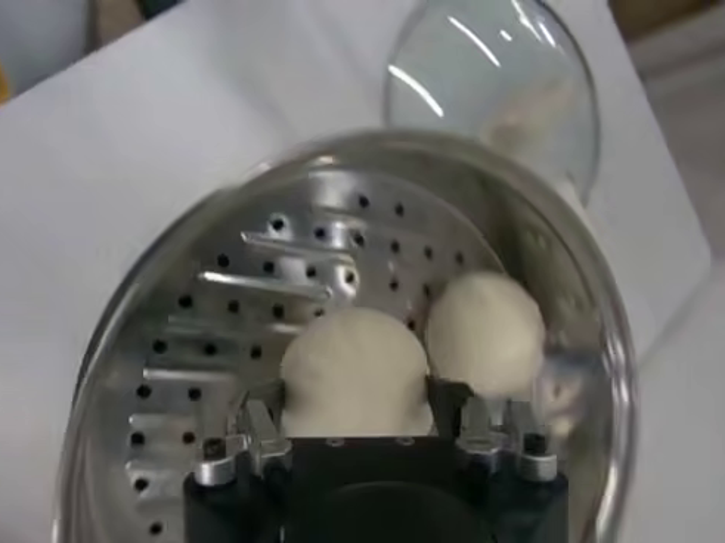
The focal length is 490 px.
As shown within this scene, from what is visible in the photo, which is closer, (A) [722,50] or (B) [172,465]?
(B) [172,465]

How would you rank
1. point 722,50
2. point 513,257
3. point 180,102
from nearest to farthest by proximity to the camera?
point 513,257 < point 180,102 < point 722,50

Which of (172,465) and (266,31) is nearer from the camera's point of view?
(172,465)

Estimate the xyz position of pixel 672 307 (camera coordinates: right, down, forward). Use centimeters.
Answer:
(40.9, 4.8, 66.1)

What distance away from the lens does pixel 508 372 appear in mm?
285

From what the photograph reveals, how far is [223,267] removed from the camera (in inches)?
9.80

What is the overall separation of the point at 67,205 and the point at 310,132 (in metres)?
0.207

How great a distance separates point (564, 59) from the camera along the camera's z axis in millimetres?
569

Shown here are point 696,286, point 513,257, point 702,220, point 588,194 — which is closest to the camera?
point 513,257

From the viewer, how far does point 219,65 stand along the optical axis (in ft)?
1.302

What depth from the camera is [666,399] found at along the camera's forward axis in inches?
23.16

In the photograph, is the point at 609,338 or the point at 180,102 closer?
the point at 609,338

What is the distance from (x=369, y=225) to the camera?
0.288 meters

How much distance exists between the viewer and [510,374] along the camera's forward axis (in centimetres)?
28.5

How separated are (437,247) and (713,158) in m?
0.917

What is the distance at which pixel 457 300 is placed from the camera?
0.297 meters

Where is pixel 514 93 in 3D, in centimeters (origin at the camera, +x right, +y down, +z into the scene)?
(16.3, -19.2, 53.7)

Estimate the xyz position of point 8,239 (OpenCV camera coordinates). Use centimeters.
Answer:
(-25.1, -2.3, 32.9)

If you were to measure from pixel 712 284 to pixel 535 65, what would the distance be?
407 millimetres

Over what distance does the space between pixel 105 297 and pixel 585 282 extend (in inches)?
13.04

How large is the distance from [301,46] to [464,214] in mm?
230

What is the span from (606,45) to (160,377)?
62.7 centimetres

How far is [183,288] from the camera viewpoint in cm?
23.8
